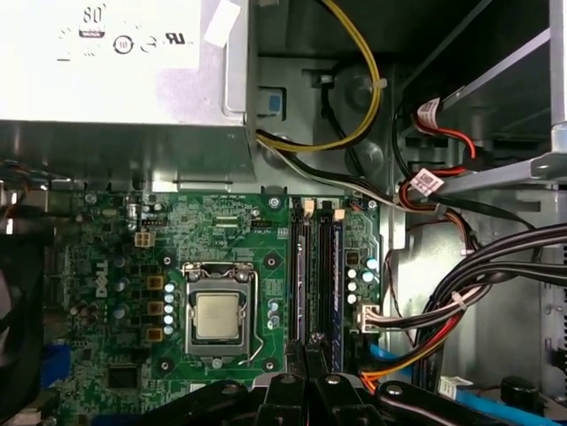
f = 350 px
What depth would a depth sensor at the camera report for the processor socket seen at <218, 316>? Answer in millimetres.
248 millimetres
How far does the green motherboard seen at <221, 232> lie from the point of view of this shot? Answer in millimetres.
256 millimetres
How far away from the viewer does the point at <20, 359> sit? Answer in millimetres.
189 millimetres
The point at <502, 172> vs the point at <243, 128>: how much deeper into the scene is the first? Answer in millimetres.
24 millimetres
